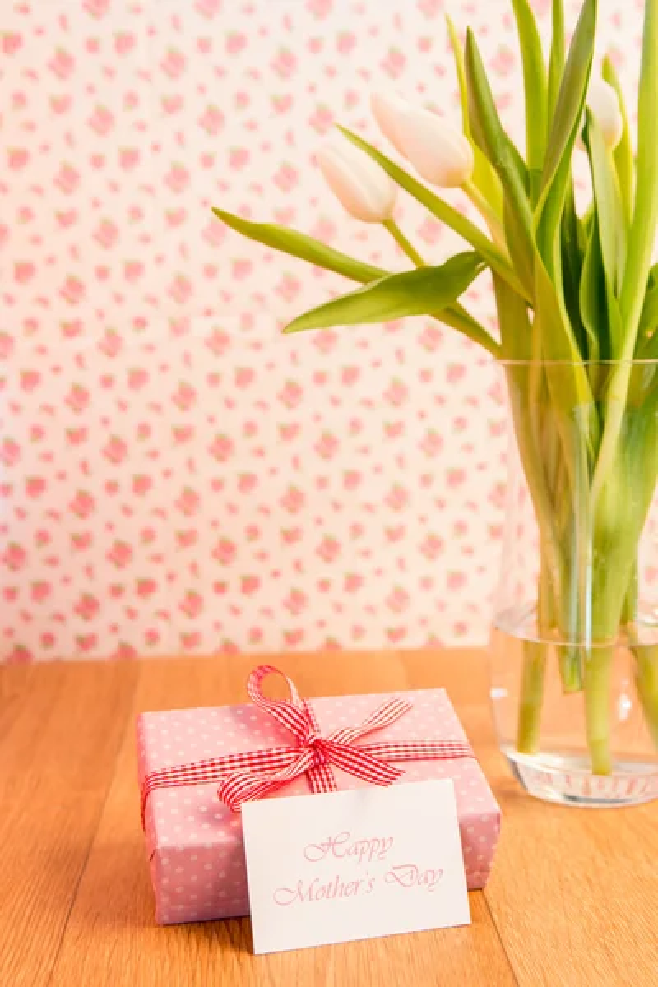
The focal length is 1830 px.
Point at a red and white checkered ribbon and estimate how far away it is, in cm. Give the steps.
Position in the image: (303, 754)
Edge pixels: (145, 780), (468, 744)
Apparent span = sqrt((468 - 145)^2 + (780 - 744)^2) = 325 px
True span: about 14.0 cm
Depth = focal length * true span / apparent span = 1830 * 14.0 / 325 = 78.8 cm
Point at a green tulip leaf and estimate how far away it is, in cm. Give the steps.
Position in the image: (502, 165)
Edge pixels: (469, 30), (532, 290)
Apparent span = sqrt((532 - 469)^2 + (290 - 30)^2) = 268 px
True span: about 11.7 cm
Depth = focal length * true span / apparent span = 1830 * 11.7 / 268 = 79.9 cm
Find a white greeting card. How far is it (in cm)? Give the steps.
Position in the image: (354, 866)
Edge pixels: (249, 880), (461, 849)
Apparent span = sqrt((461 - 249)^2 + (880 - 849)^2) = 214 px
True span: about 8.9 cm
Depth = focal length * true span / apparent span = 1830 * 8.9 / 214 = 76.1 cm
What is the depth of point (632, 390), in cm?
83.2
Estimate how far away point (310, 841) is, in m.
0.758
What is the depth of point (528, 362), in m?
0.832
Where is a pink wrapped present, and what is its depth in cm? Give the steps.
Position in the image: (239, 775)
Edge pixels: (143, 811), (466, 742)
Apparent span = sqrt((466 - 143)^2 + (811 - 742)^2) = 330 px
True span: about 14.3 cm
Depth = focal length * true span / apparent span = 1830 * 14.3 / 330 = 79.3 cm
